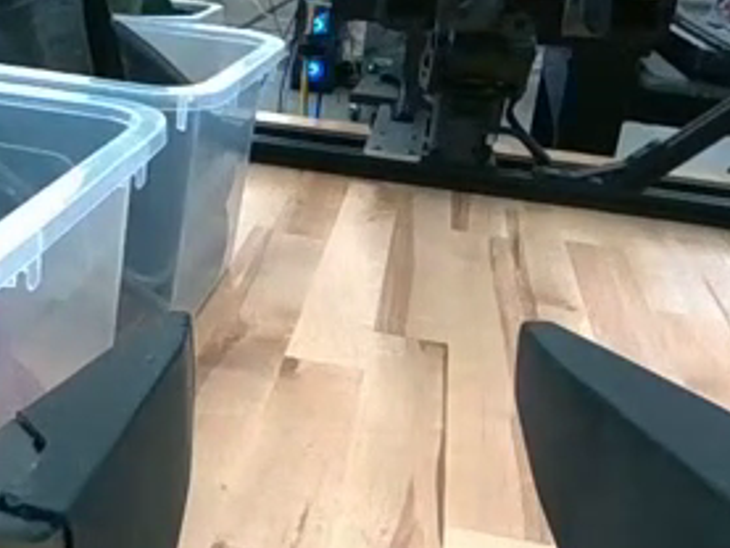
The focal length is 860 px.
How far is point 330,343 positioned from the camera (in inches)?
16.21

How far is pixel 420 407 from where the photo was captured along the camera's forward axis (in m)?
0.381

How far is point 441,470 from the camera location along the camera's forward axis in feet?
1.140

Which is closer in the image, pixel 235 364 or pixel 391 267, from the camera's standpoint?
pixel 235 364

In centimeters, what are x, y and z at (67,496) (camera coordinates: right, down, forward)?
(-2.2, 1.6, 6.1)

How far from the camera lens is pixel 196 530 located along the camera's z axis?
303 mm

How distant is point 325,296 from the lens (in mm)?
448

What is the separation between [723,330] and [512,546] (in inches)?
8.39

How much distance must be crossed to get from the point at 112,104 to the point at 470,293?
216 millimetres

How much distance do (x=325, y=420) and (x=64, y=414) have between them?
0.961 feet

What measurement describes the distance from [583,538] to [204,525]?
0.775 feet

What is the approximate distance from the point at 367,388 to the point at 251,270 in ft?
0.360

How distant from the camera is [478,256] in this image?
1.670ft

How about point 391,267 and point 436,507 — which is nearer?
point 436,507

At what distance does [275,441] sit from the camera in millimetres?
349

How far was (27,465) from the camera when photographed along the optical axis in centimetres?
6.5

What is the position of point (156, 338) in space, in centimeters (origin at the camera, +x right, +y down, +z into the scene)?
(-2.4, 0.7, 9.5)

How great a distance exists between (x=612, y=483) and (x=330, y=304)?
358 millimetres

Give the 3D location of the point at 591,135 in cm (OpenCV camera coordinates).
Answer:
(19.4, -12.1, 75.1)

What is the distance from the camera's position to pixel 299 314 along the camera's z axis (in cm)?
43.1

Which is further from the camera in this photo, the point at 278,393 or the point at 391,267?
the point at 391,267
